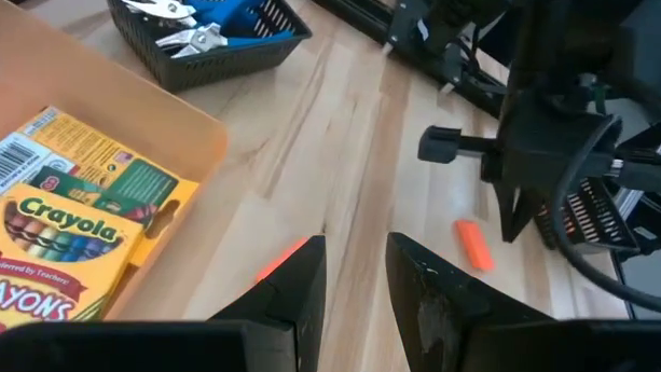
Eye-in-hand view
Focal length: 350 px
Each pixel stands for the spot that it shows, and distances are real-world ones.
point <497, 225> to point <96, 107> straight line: 425 mm
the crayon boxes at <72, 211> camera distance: 204 mm
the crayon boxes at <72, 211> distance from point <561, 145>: 309 mm
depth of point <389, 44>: 494 mm
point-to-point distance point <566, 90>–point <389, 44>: 300 mm
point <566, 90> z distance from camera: 237 mm
